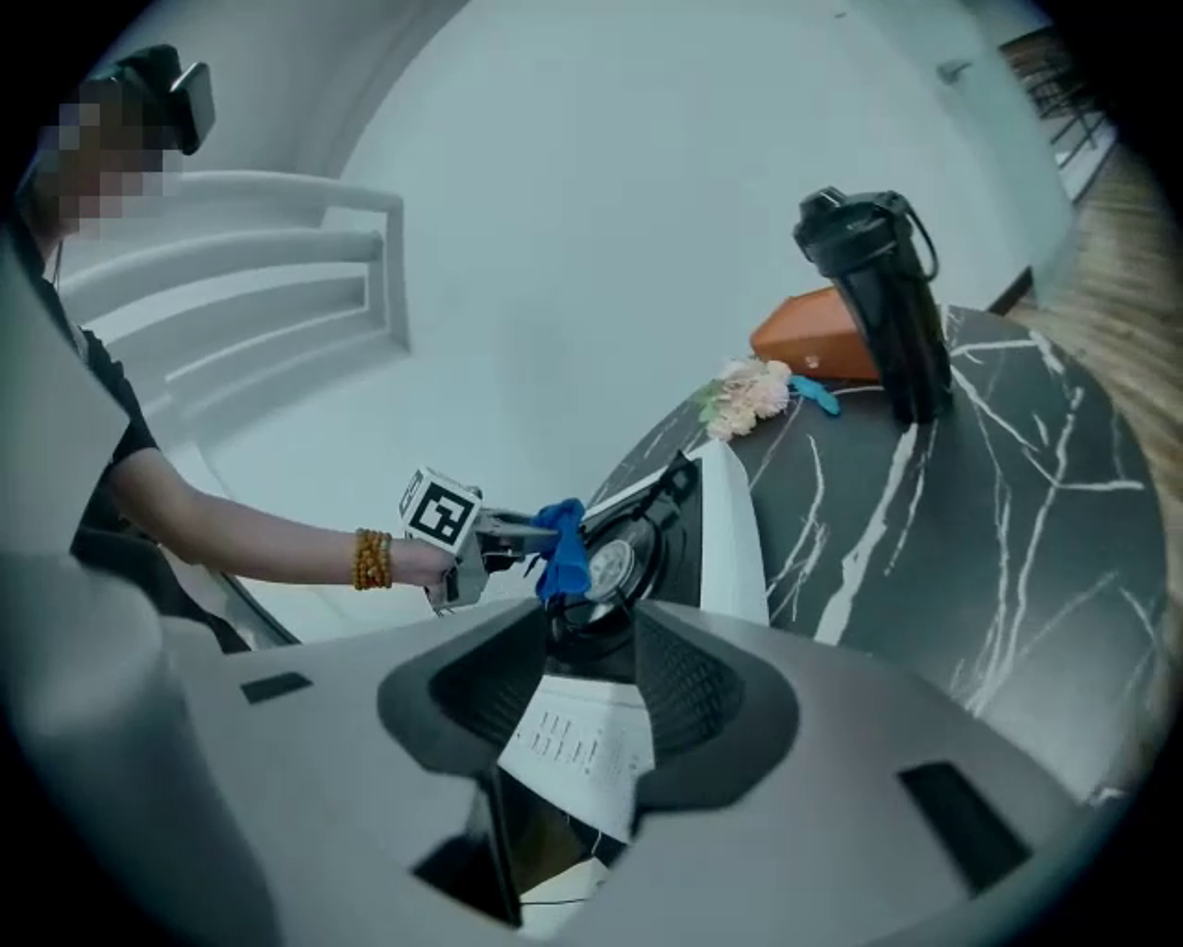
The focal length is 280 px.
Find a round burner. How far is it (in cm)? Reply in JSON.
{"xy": [610, 566], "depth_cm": 26.8}
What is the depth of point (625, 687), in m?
0.15
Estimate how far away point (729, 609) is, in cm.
14.9
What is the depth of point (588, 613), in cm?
24.3
